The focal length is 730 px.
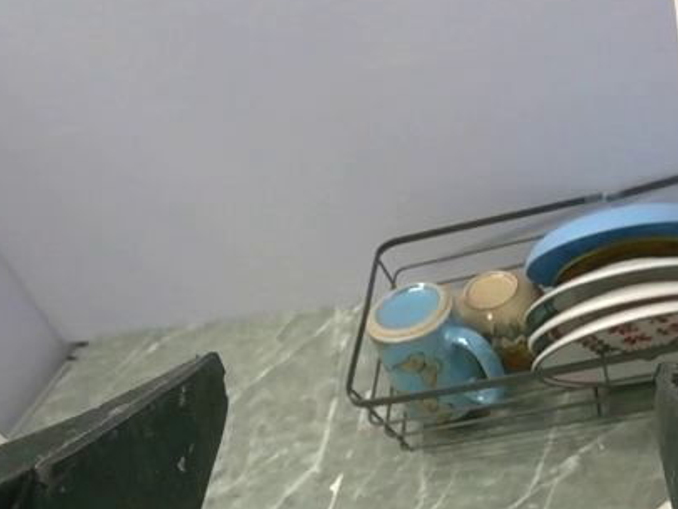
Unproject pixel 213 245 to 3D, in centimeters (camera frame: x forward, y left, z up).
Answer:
(97.8, 15.6, 1.1)

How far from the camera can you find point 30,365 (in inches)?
44.74

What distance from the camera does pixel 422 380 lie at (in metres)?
0.662

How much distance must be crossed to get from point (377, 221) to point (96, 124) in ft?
1.147

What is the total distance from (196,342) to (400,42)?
513 mm

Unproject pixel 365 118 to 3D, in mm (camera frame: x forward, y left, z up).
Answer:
(795, -32, 147)

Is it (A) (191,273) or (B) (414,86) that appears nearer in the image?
(B) (414,86)

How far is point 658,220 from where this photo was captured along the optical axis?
0.600 m

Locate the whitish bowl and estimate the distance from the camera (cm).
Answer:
[498,300], 70.9 cm

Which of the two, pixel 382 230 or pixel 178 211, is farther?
pixel 178 211

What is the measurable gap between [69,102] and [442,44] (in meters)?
0.454

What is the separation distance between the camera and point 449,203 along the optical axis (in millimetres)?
825

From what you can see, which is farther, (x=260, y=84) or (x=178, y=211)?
(x=178, y=211)

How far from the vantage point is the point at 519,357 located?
0.707 m

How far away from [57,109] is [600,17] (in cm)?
62.9

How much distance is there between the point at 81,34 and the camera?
2.776 ft

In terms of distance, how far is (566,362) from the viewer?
0.559 meters

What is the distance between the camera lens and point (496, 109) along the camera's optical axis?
0.740m
